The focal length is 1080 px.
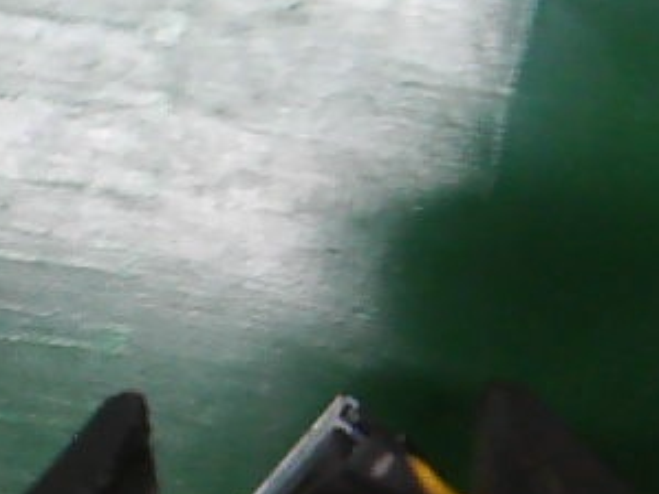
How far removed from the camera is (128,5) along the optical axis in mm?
197

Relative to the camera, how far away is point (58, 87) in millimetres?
199

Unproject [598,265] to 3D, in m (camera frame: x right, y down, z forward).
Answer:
(0.047, 0.003, 0.189)

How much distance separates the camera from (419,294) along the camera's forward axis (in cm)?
19.2

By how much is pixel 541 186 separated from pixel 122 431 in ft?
0.351

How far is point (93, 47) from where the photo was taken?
19.8cm

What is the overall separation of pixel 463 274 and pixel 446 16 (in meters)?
0.046

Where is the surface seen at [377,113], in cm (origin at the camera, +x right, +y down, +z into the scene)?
(0.9, -2.4, 19.3)

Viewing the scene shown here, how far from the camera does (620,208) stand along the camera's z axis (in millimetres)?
188

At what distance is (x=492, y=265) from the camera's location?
19.1 centimetres

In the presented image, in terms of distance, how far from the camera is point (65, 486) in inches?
3.67

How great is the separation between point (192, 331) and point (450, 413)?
48 millimetres

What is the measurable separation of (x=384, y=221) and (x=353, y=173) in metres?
0.010

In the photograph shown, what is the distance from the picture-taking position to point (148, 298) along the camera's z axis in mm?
198

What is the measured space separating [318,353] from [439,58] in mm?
57

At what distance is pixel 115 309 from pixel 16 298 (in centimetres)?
1.9

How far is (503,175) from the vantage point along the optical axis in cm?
19.0

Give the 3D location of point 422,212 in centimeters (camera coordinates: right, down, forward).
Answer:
(1.6, -0.6, 19.2)
